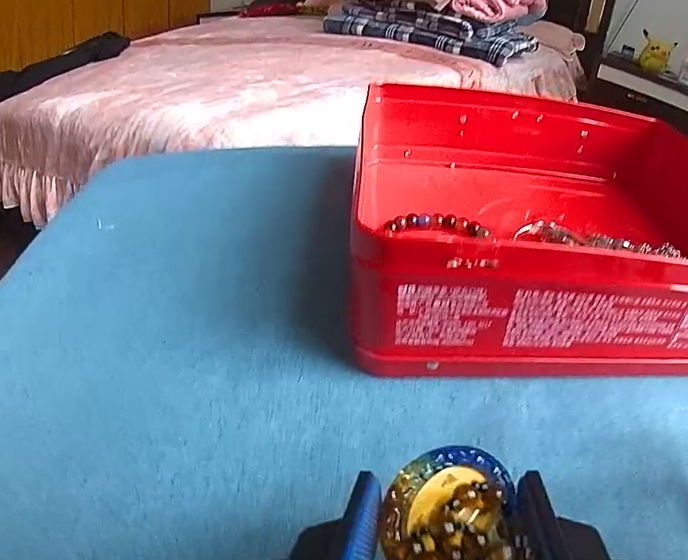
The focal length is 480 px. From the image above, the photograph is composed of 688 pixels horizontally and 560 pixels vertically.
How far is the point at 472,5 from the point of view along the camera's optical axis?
112.4 cm

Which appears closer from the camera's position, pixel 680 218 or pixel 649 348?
pixel 649 348

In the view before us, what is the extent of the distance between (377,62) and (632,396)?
990mm

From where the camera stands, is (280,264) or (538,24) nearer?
(280,264)

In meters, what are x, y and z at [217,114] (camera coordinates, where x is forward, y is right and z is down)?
(0.650, -0.189, -0.240)

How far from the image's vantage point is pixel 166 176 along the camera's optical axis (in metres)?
0.383

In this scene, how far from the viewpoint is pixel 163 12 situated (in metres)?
2.916

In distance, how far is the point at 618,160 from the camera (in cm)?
35.0

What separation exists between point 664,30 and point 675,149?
6.857 feet

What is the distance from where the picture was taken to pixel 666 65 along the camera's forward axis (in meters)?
1.496

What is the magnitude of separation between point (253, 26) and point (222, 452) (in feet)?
6.167

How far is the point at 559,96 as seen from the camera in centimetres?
163.6

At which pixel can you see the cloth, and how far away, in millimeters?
[173, 406], 189 millimeters

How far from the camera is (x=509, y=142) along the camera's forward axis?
0.355 meters

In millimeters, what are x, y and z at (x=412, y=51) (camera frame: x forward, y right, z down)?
(1148, 147, -602)

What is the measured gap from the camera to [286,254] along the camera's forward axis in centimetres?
27.4

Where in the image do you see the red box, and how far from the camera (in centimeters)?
[564, 326], 17.5 centimeters

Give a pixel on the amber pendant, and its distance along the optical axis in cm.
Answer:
[447,523], 9.9 cm

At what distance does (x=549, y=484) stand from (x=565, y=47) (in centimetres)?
205.1

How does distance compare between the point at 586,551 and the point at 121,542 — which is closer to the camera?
the point at 586,551
